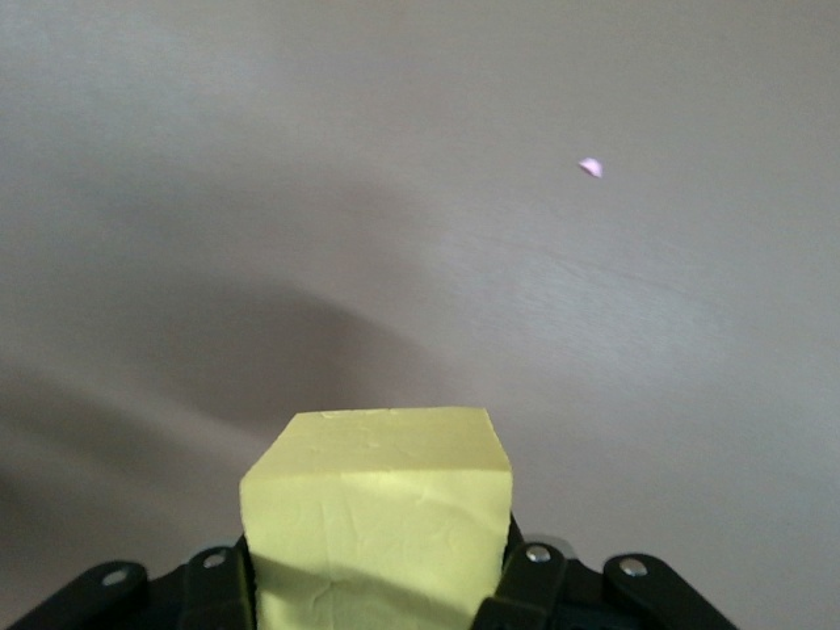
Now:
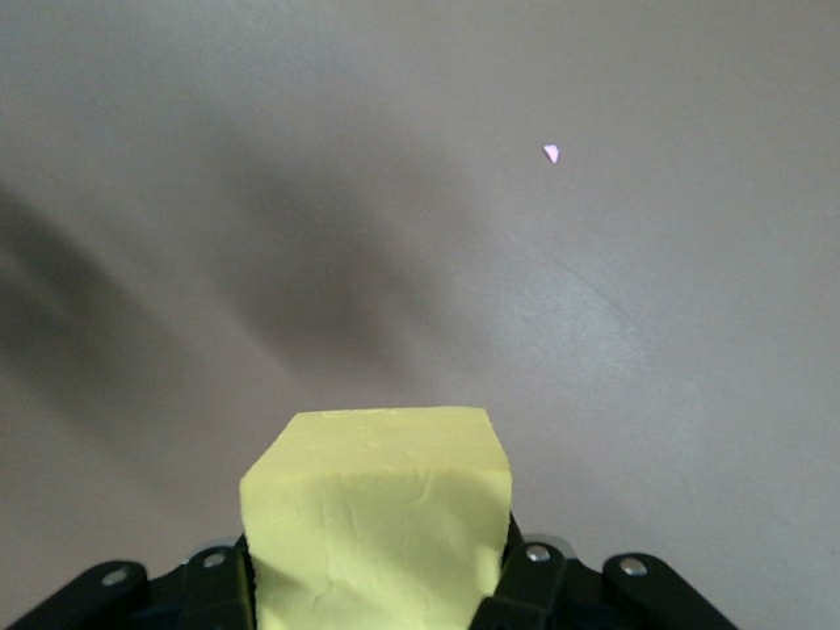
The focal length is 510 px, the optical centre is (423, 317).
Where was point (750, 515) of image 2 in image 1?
out of view
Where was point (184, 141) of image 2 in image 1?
[188, 288]
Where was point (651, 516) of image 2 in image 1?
[815, 507]
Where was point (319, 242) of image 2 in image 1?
[372, 346]
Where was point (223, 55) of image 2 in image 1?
[202, 182]
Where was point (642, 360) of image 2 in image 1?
[754, 350]
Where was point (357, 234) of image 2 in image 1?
[411, 323]
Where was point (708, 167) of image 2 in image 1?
[761, 127]
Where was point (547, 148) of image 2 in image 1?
[586, 163]
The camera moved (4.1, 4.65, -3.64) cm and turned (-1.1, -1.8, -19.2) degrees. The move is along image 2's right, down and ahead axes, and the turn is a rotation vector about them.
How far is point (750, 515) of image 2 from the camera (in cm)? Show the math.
In image 1: out of view, so can't triangulate
Estimated depth ≈ 31.9 cm
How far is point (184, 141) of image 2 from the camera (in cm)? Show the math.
In image 1: (188, 288)
Lens distortion: small
With the camera's turn undone = (188, 288) rotated by (1.1, 1.8, 19.2) degrees = (230, 207)
Parallax in y = 207 - 141 = 66 px
Pixels from centre = 207 - 317 = -110 px
Depth = (focal length · move down - pixels from centre · move ahead) / parallax = (510 · 4.65 - (-110) · (-3.64)) / 66 = (2371.5 - 400.4) / 66 = 1971.1 / 66 = 29.9 cm
